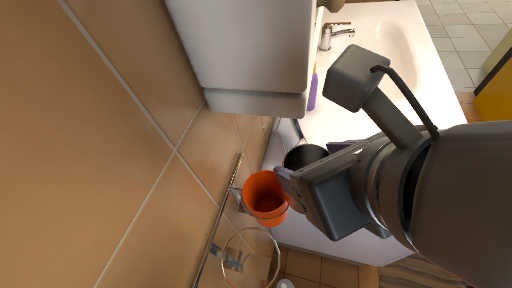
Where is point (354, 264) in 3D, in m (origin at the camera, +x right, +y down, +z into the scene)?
(0.563, 0.689, 1.190)

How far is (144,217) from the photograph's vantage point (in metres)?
0.212

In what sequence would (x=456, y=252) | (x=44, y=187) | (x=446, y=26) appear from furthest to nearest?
(x=446, y=26)
(x=44, y=187)
(x=456, y=252)

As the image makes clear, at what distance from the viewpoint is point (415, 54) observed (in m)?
0.881

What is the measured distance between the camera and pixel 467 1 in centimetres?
279.8

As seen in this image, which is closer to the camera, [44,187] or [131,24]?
[44,187]

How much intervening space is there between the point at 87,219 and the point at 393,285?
1462 mm

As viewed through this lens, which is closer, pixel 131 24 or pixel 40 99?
pixel 40 99

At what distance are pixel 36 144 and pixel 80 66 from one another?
0.056 metres

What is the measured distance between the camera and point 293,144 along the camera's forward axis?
685 millimetres

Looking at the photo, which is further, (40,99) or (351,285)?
(351,285)

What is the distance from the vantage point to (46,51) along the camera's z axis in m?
0.121

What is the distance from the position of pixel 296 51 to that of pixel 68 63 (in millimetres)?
177

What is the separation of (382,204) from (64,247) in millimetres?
205

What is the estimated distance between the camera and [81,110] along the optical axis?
5.64 inches

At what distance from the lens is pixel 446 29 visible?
2.474 meters

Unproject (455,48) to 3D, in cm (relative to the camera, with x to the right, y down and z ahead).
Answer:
(214.6, -102.7, 223.9)

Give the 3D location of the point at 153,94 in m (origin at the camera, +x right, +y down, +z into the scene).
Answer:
(-0.100, -0.048, 0.204)

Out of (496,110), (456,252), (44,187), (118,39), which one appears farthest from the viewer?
(496,110)

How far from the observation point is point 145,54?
7.43 inches

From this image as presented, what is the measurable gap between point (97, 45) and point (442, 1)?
430.0cm

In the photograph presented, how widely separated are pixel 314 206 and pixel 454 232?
0.262ft

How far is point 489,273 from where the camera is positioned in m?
0.065
